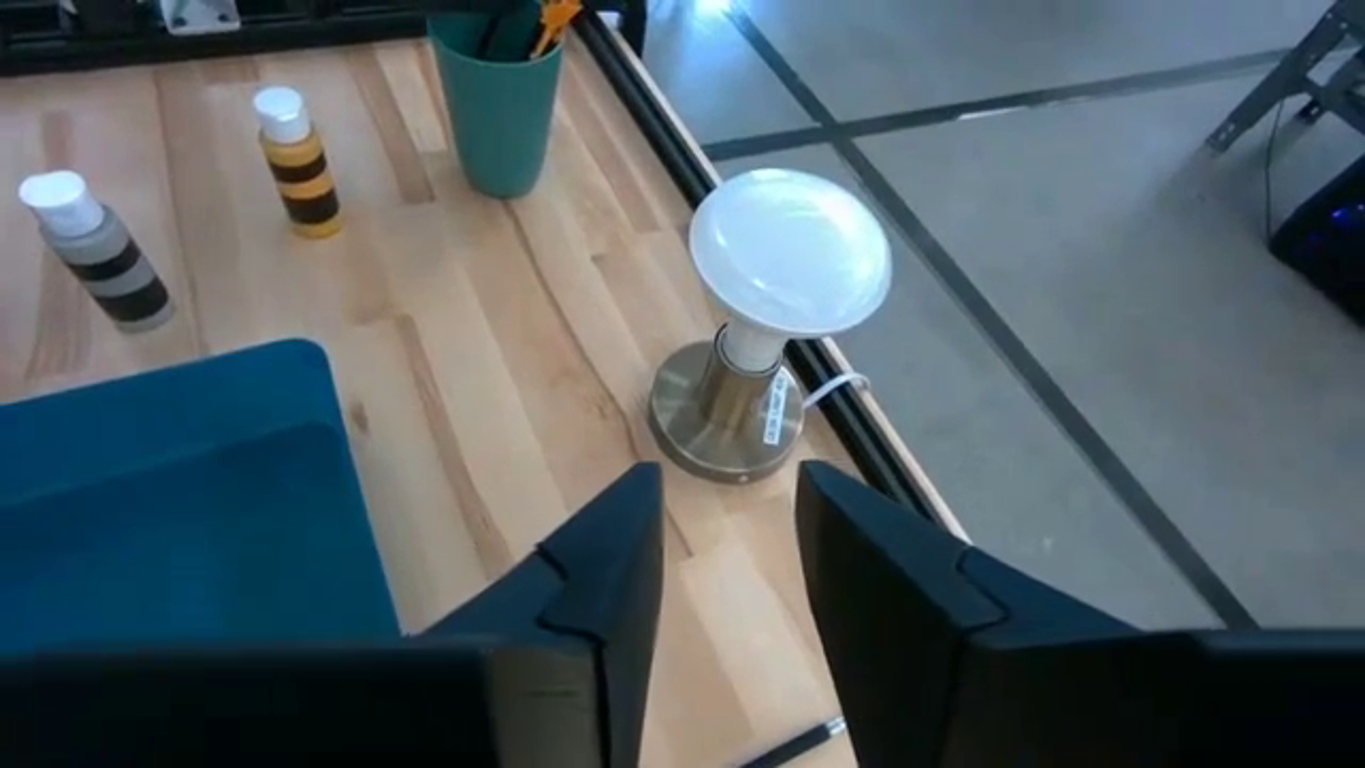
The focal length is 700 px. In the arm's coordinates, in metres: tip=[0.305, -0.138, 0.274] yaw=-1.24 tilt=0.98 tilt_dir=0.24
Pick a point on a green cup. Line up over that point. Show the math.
Green cup: at (500, 86)
Going straight down, the gripper lands at: (621, 749)
Error right in the image ≈ -0.102 m
Error up in the image ≈ 0.353 m
Image right, in the arm's axes = (cos(yaw), sin(yaw)) = (cos(-1.24), sin(-1.24)) = (0.325, -0.946)
Image up, in the arm's axes = (-sin(yaw), cos(yaw)) = (0.946, 0.325)
Move = error right × image right + error up × image up = -0.102 × (0.325, -0.946) + 0.353 × (0.946, 0.325) = (0.301, 0.211) m
New position = tip + move = (0.305, -0.138) + (0.301, 0.211) = (0.606, 0.073) m
Distance to move = √(0.301² + 0.211²) = 0.368 m
Lined up to begin with (within 0.02 m)? 0.368 ≥ 0.02, so no
